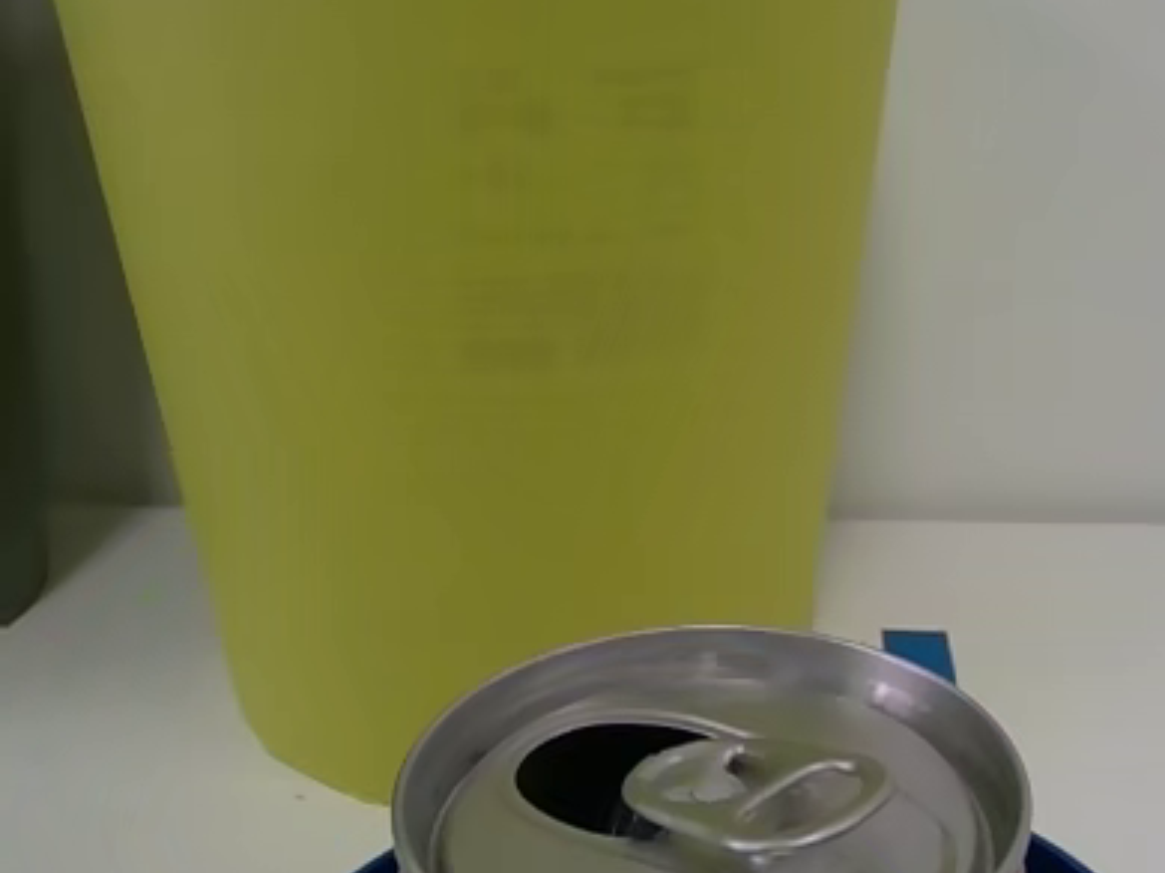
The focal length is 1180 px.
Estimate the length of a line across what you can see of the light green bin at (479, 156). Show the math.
Physical size ≈ 16.9 cm
Edge pixels: (103, 185), (870, 185)
Apparent size = 870 - 103 = 767 px
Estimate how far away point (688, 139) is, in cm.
22.1
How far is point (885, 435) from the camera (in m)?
0.423
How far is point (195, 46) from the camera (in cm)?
20.7
